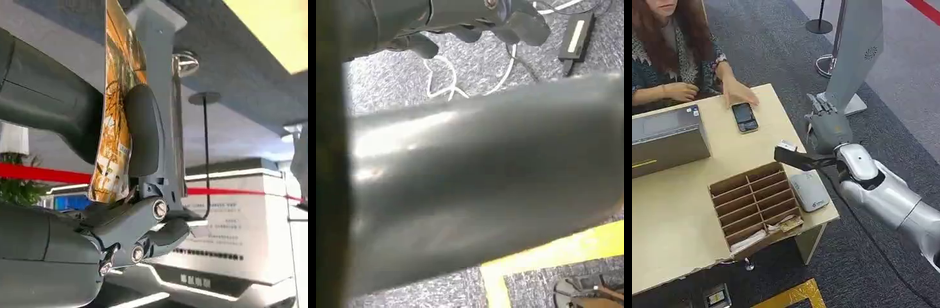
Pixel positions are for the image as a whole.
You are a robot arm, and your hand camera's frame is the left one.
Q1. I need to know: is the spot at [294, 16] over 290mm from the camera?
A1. yep

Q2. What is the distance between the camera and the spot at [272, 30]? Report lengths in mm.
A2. I'd estimate 385mm.

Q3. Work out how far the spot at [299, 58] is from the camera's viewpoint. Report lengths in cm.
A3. It's 45.9cm away.

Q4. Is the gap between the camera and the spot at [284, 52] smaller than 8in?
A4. nope

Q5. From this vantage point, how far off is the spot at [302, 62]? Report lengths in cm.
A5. The camera is 47.2cm from the spot at [302, 62].

